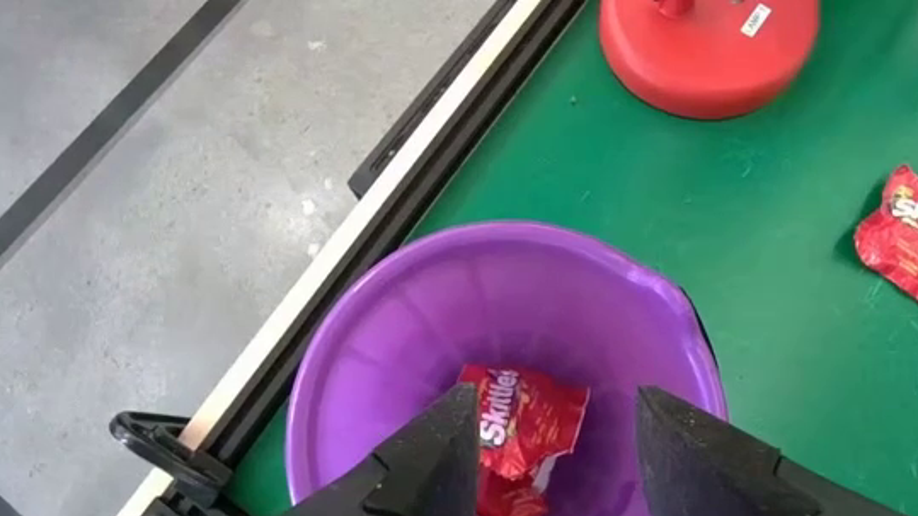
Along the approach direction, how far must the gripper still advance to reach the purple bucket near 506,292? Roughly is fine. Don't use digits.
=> Sixteen centimetres
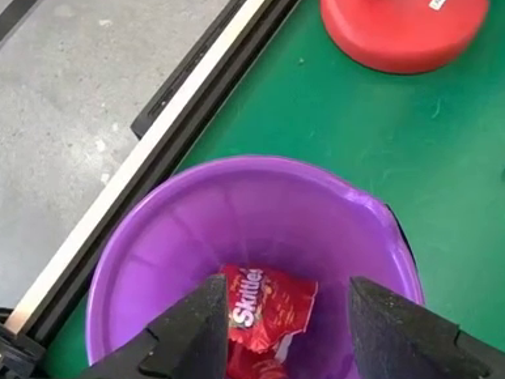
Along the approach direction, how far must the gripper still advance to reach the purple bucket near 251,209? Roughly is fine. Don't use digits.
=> Sixteen centimetres
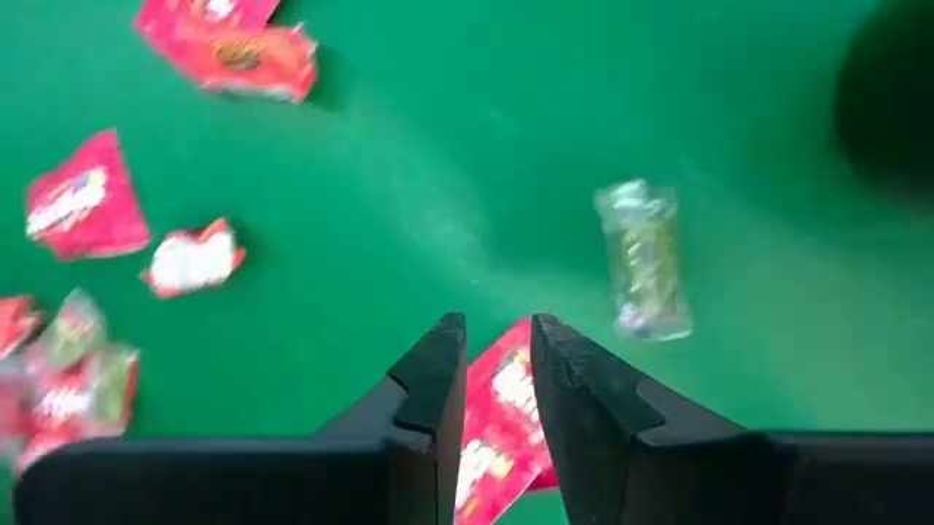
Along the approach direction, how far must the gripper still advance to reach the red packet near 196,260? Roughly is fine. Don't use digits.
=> Fifteen centimetres
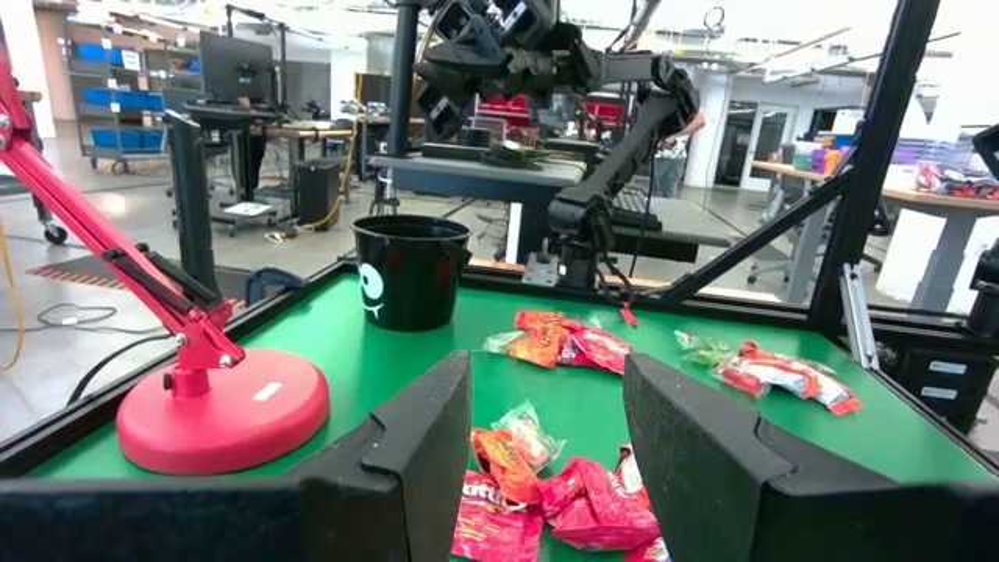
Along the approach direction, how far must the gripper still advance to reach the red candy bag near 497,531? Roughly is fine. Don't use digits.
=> Fourteen centimetres
